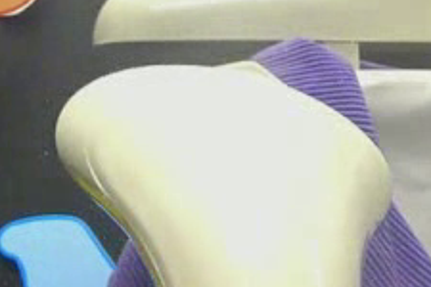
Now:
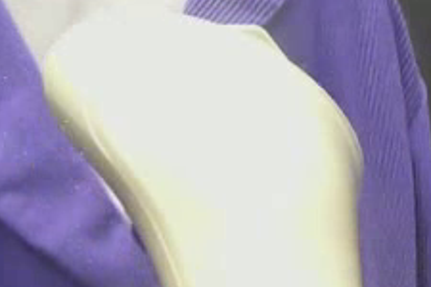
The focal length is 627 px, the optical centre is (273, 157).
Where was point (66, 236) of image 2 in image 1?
out of view
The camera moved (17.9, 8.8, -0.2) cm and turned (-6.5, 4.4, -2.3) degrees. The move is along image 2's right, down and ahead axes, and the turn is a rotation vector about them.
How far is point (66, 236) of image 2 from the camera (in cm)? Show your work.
In image 1: out of view, so can't triangulate
Depth ≈ 28.1 cm
